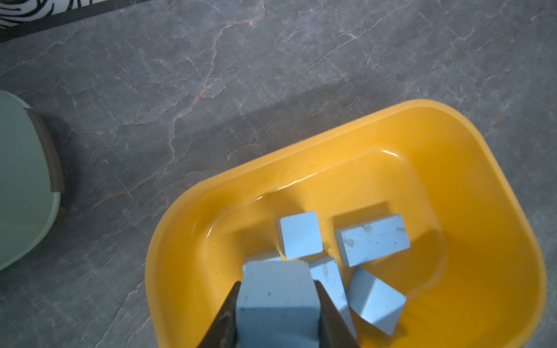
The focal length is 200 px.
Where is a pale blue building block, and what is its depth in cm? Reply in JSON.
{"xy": [376, 239], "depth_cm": 17.1}
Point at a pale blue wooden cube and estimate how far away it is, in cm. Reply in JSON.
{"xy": [300, 242], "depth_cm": 14.9}
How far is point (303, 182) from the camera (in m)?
0.186
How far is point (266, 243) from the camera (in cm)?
17.5
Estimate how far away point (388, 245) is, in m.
0.171
